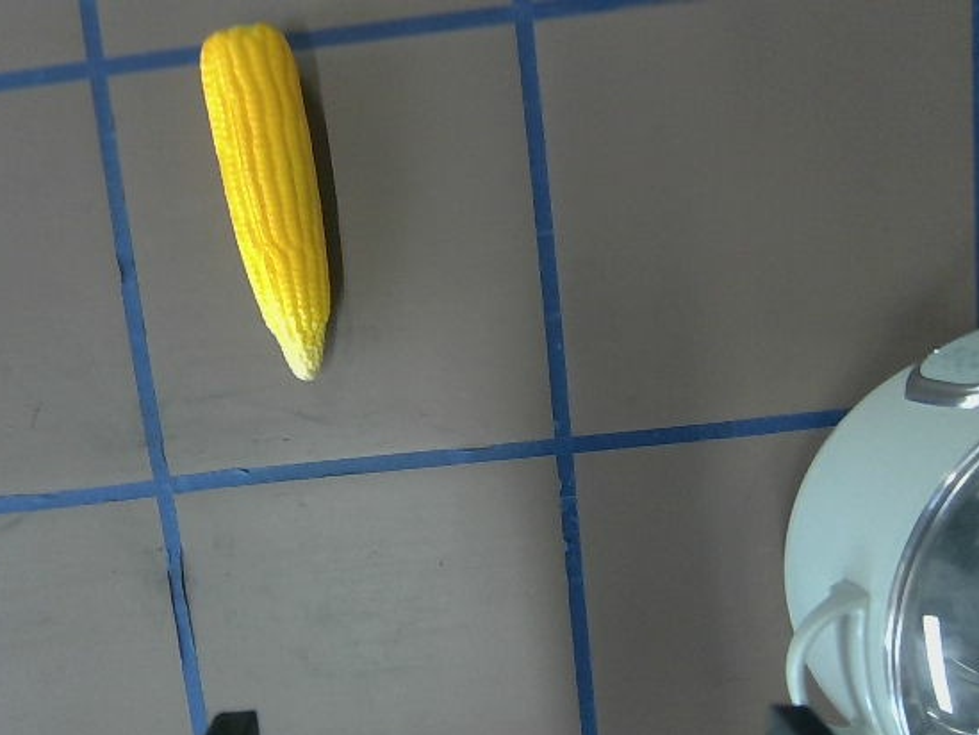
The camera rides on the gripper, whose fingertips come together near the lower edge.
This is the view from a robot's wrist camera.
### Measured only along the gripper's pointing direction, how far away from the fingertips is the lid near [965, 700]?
Looks like 17.5cm.

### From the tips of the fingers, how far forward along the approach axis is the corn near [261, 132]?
26.3cm forward.

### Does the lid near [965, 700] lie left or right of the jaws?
Should be right.

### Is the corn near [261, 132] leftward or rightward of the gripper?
Left, as far as I can tell.

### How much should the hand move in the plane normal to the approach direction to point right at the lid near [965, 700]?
Aligning the claw with the lid near [965, 700] in the gripper frame takes 20.6cm right and 7.4cm down.

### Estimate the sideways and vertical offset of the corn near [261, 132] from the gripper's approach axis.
It's 10.1cm left and 17.7cm up in the gripper's frame.

